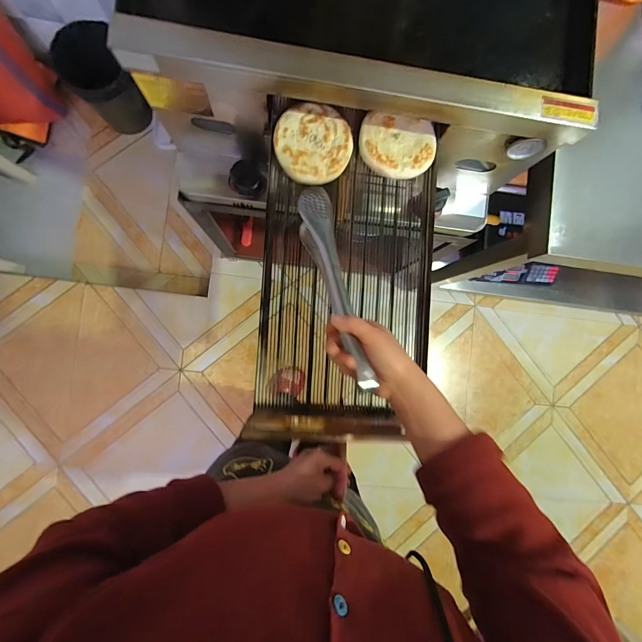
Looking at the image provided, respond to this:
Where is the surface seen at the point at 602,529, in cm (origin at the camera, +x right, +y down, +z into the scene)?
(119.2, 88.2, 139.0)

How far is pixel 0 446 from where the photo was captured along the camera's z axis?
46.75 inches

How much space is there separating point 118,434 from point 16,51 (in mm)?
1355

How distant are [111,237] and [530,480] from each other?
2.04 m

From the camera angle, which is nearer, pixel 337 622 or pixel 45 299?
pixel 337 622

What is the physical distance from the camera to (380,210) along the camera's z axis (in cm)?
54.0

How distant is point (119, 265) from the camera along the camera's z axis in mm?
1323

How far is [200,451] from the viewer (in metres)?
1.19

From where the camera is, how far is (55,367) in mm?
1178

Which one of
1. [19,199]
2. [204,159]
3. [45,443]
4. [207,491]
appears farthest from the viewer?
[19,199]

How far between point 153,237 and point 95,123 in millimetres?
533

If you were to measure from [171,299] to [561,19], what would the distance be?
125.4cm

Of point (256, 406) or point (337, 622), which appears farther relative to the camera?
point (256, 406)

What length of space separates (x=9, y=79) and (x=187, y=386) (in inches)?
47.20

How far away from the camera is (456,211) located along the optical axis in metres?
0.70

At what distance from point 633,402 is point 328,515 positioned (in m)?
1.72

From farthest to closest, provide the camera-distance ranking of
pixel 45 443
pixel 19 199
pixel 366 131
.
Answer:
pixel 19 199
pixel 45 443
pixel 366 131

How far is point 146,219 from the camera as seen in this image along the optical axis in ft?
4.48

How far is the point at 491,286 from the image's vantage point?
3.879 feet

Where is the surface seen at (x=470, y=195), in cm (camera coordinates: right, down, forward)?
(31.3, -26.3, 68.8)

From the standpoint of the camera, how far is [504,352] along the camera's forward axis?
1.35 meters

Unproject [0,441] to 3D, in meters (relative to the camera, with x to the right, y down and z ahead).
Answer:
(-1.161, 0.438, 1.187)

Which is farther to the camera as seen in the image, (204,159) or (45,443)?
(45,443)
